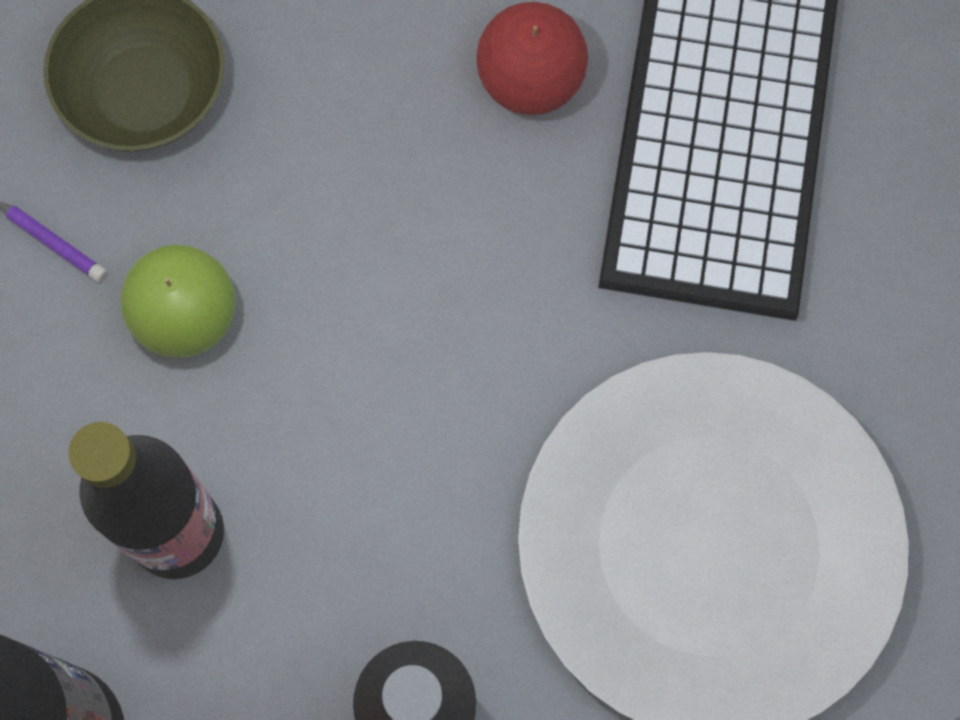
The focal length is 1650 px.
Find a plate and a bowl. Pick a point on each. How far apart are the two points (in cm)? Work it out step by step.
Plate: at (713, 542), depth ≈ 103.1 cm
Bowl: at (133, 71), depth ≈ 111.2 cm
Offset in the image plane ≈ 48.9 cm
Depth offset = 111.2 - 103.1 = 8.1 cm
Straight-line distance = √(offset in the image plane² + depth offset²) = √(48.9² + 8.1²) = 49.6 cm
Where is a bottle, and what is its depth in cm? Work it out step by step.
Position in the image: (146, 500)
Edge pixels: (104, 536), (182, 459)
Span in pixels = √((182 - 104)² + (536 - 459)²) = 110 px
True span ≈ 5.8 cm
Depth = focal length × true span / span in pixels = 1650 × 5.8 / 110 = 87.0 cm
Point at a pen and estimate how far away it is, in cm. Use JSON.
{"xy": [54, 242], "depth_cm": 107.2}
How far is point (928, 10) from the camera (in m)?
1.137
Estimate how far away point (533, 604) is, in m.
1.001
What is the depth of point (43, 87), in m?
1.113
